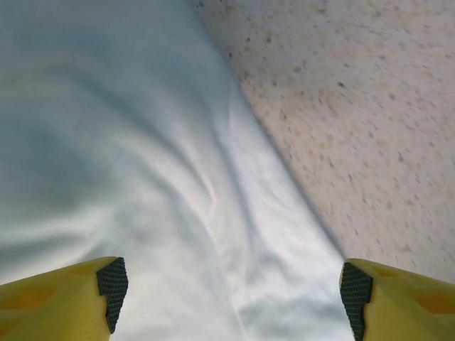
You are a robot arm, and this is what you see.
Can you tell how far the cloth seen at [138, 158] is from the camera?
approximately 11.7 cm
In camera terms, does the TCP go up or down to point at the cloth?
up
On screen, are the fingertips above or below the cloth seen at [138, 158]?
below
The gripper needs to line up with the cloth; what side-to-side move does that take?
4.0 cm left
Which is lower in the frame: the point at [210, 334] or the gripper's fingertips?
the point at [210, 334]
